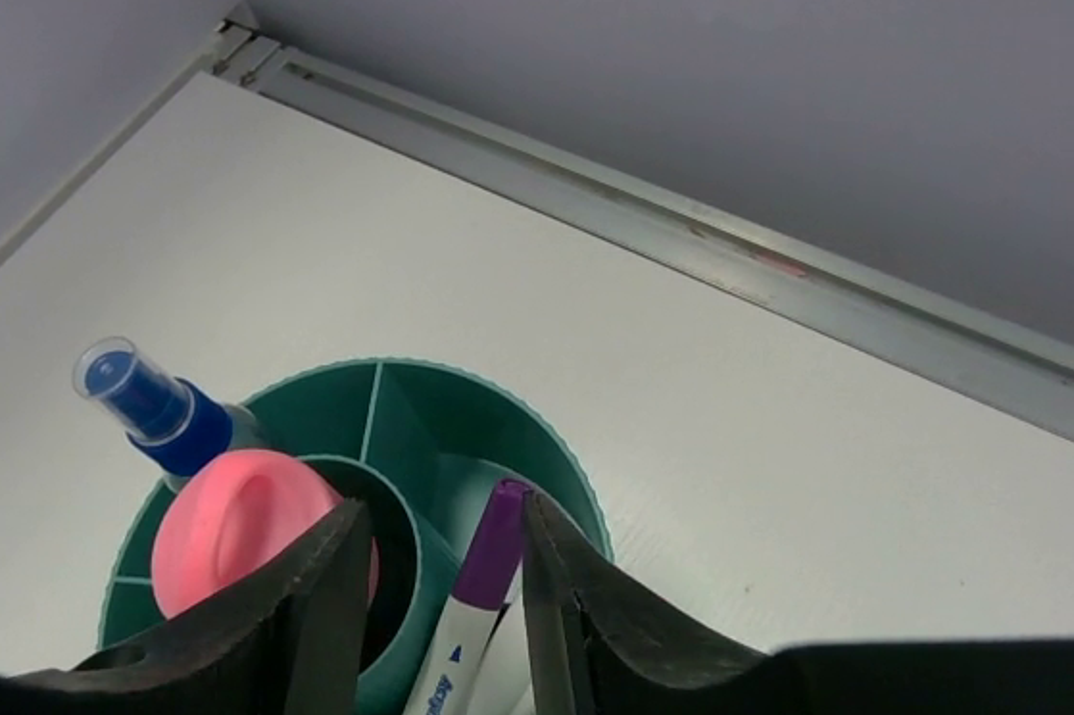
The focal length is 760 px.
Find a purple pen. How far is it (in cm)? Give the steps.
Location: (477, 596)
Opposite edges: (421, 669), (469, 688)
Size in the image = sqrt((469 - 421)^2 + (688 - 669)^2) = 52 px
Actual size: about 1.2 cm
Distance = focal length * actual size / size in the image = 760 * 1.2 / 52 = 17.5 cm
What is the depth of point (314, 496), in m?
0.156
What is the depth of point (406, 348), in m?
0.353
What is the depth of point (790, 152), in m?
0.335
